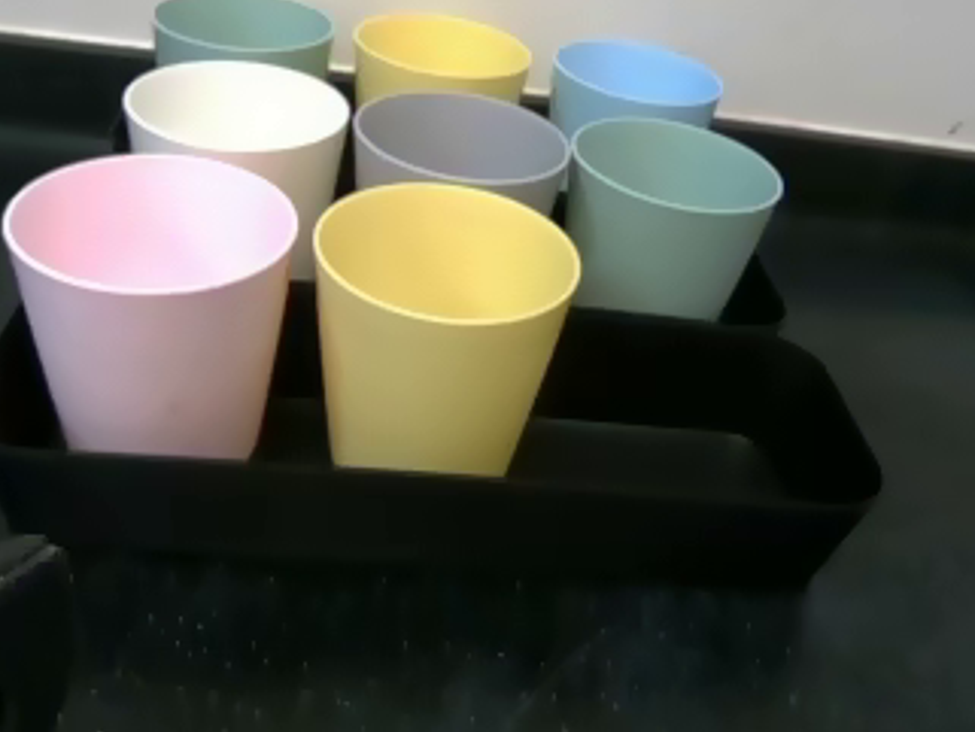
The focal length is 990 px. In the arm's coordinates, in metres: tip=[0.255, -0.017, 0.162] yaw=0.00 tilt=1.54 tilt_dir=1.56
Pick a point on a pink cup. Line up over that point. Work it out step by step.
Pink cup: at (150, 235)
Where the gripper would land: below the image
Gap right in the image ~ -0.106 m
Gap up in the image ~ 0.194 m
Image right, in the arm's axes = (cos(yaw), sin(yaw)) = (cos(0.00), sin(0.00)) = (1.000, 0.000)
Image up, in the arm's axes = (-sin(yaw), cos(yaw)) = (0.000, 1.000)
Move = gap right * image right + gap up * image up = -0.106 * (1.000, 0.000) + 0.194 * (0.000, 1.000) = (-0.106, 0.194) m
Goal = tip + move = (0.255, -0.017) + (-0.106, 0.194) = (0.149, 0.177) m
Distance to move = sqrt((-0.106)**2 + 0.194**2) = 0.221 m
Lined up before the move (within 0.02 m)? 0.221 >= 0.02, so no
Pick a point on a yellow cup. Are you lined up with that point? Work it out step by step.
Yellow cup: at (444, 277)
Where the gripper would land: below the image
Gap right in the image ~ -0.018 m
Gap up in the image ~ 0.204 m
Image right, in the arm's axes = (cos(yaw), sin(yaw)) = (cos(0.00), sin(0.00)) = (1.000, 0.000)
Image up, in the arm's axes = (-sin(yaw), cos(yaw)) = (0.000, 1.000)
Move = gap right * image right + gap up * image up = -0.018 * (1.000, 0.000) + 0.204 * (0.000, 1.000) = (-0.018, 0.204) m
Goal = tip + move = (0.255, -0.017) + (-0.018, 0.204) = (0.237, 0.187) m
Distance to move = sqrt((-0.018)**2 + 0.204**2) = 0.205 m
Lined up (within 0.02 m)? 0.205 >= 0.02, so no
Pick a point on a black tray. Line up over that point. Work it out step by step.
Black tray: at (709, 432)
Where the gripper would land: below the image
Gap right in the image ~ 0.085 m
Gap up in the image ~ 0.230 m
Image right, in the arm's axes = (cos(yaw), sin(yaw)) = (cos(0.00), sin(0.00)) = (1.000, 0.000)
Image up, in the arm's axes = (-sin(yaw), cos(yaw)) = (0.000, 1.000)
Move = gap right * image right + gap up * image up = 0.085 * (1.000, 0.000) + 0.230 * (0.000, 1.000) = (0.085, 0.230) m
Goal = tip + move = (0.255, -0.017) + (0.085, 0.230) = (0.340, 0.213) m
Distance to move = sqrt(0.085**2 + 0.230**2) = 0.245 m
Lined up before the move (within 0.02 m)? 0.245 >= 0.02, so no
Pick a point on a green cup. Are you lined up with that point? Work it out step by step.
Green cup: at (223, 10)
Where the gripper would land: below the image
Gap right in the image ~ -0.135 m
Gap up in the image ~ 0.360 m
Image right, in the arm's axes = (cos(yaw), sin(yaw)) = (cos(0.00), sin(0.00)) = (1.000, 0.000)
Image up, in the arm's axes = (-sin(yaw), cos(yaw)) = (0.000, 1.000)
Move = gap right * image right + gap up * image up = -0.135 * (1.000, 0.000) + 0.360 * (0.000, 1.000) = (-0.135, 0.360) m
Goal = tip + move = (0.255, -0.017) + (-0.135, 0.360) = (0.120, 0.343) m
Distance to move = sqrt((-0.135)**2 + 0.360**2) = 0.384 m
Lined up (within 0.02 m)? 0.384 >= 0.02, so no
